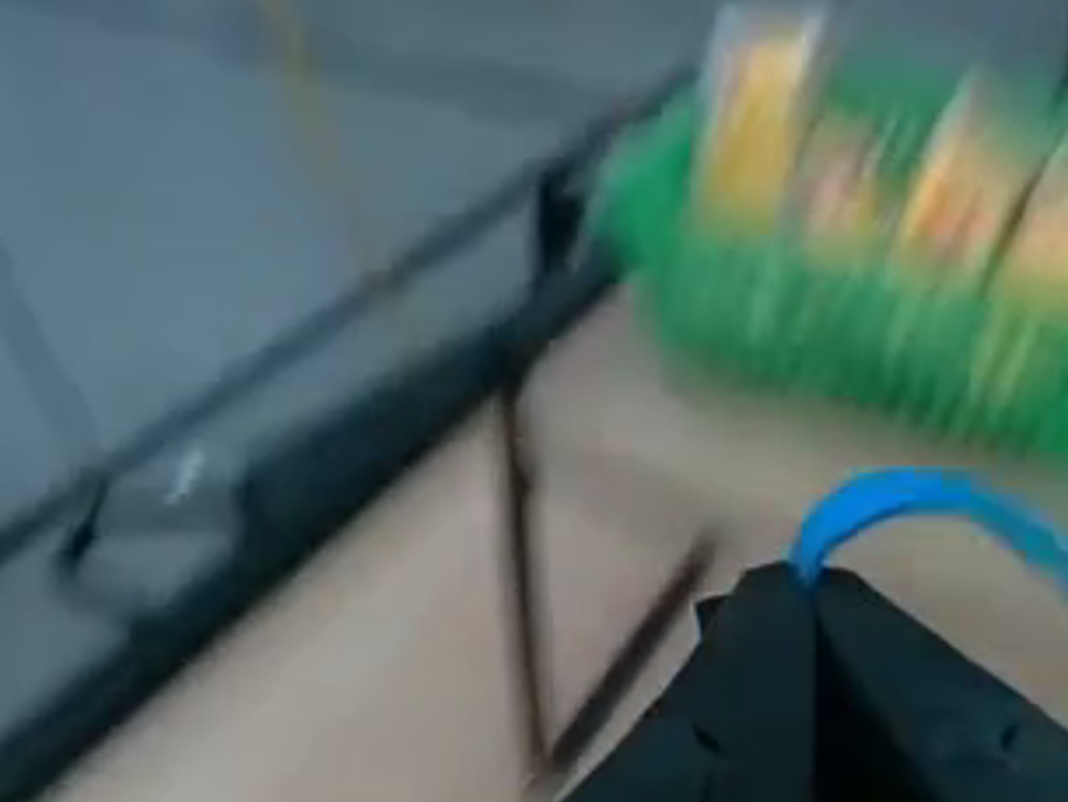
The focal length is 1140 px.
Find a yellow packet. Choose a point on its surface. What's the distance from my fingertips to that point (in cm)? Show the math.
Where the fingertips would meet: pixel (804, 605), depth ≈ 11.0 cm
Yellow packet: pixel (765, 61), depth ≈ 31.3 cm
Forward = object depth − fingertip depth = 31.3 − 11.0 = 20.3 cm
Right of the fingertips ≈ 0.8 cm
Down from the fingertips ≈ -11.4 cm
Total distance = √(forward² + right² + down²) = √(20.3² + 0.8² + (-11.4)²) = 23.3 cm
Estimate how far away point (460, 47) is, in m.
3.22
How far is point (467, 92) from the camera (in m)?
2.97
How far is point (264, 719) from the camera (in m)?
0.40
